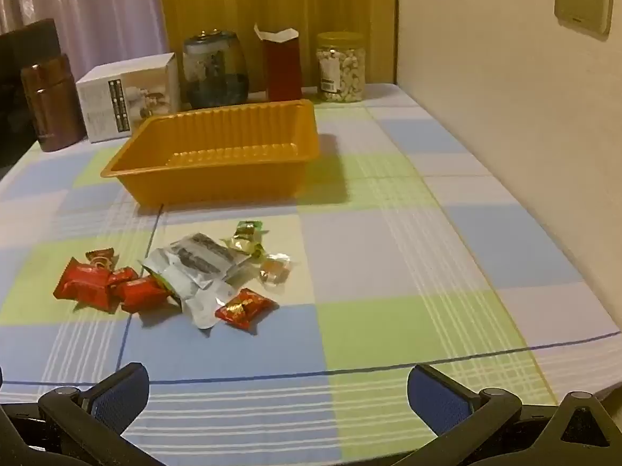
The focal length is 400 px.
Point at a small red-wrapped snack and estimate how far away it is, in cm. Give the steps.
Pixel: (144, 293)
Endpoints: (120, 299), (165, 288)
Span in pixels = √((165 - 120)² + (299 - 288)²) = 46 px
Actual span ≈ 4.2 cm
Depth = focal length · actual span / span in pixels = 400 · 4.2 / 46 = 36.5 cm
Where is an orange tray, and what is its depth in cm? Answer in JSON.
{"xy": [253, 168], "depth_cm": 44.8}
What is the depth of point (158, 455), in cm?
25.3
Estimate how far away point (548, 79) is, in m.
0.340
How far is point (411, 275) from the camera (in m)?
0.369
